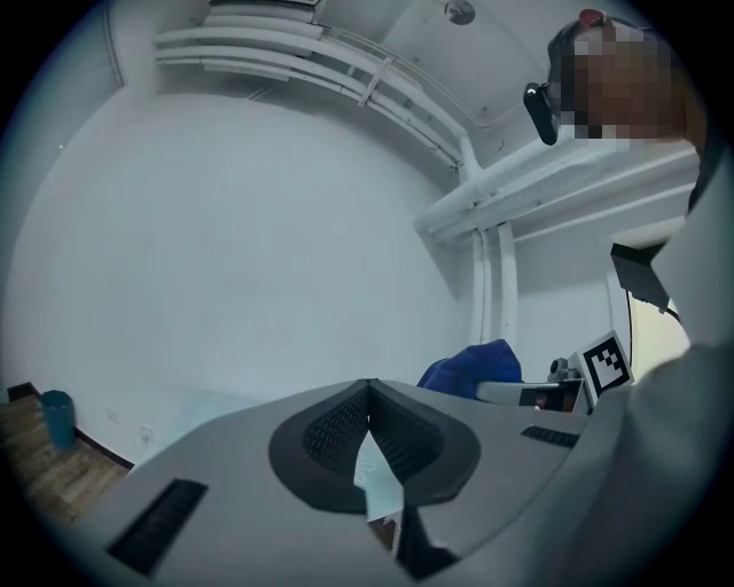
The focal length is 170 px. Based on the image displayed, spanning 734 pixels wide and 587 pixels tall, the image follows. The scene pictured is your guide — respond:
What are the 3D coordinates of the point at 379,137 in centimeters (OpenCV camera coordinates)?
(10.0, -135.3, 117.7)

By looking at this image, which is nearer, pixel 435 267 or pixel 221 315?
pixel 221 315

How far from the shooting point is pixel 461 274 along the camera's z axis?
1344 mm

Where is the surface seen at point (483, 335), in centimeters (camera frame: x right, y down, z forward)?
(64.9, 22.9, 85.0)

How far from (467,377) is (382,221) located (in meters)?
1.059

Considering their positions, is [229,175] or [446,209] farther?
[446,209]

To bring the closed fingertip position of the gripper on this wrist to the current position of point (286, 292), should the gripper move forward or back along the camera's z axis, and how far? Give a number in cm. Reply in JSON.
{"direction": "forward", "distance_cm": 66.6}

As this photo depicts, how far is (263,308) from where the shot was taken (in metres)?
0.721

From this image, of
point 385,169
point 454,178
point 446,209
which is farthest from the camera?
point 454,178

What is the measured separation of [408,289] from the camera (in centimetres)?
109.9

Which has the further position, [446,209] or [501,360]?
[446,209]

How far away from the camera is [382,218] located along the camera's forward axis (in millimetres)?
1074

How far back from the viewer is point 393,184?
1.165 m

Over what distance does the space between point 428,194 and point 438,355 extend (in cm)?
132.3

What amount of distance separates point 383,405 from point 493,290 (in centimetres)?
112.0

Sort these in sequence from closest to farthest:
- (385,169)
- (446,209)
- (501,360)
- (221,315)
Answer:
1. (501,360)
2. (221,315)
3. (446,209)
4. (385,169)

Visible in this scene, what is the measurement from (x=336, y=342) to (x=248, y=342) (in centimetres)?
42.0

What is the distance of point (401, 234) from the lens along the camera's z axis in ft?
3.707

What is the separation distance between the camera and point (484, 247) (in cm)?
96.7

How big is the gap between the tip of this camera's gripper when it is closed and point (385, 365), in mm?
929

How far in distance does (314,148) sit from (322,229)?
619mm

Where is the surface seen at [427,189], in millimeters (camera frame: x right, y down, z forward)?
(522, -918, 1332)

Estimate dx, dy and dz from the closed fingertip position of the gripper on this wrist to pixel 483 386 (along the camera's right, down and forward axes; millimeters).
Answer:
(128, 55, 57)

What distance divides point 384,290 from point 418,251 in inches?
16.27

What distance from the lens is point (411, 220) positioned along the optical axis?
46.82 inches

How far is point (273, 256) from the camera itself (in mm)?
764

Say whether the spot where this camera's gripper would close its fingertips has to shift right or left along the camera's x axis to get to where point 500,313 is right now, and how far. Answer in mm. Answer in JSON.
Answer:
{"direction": "right", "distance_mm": 742}
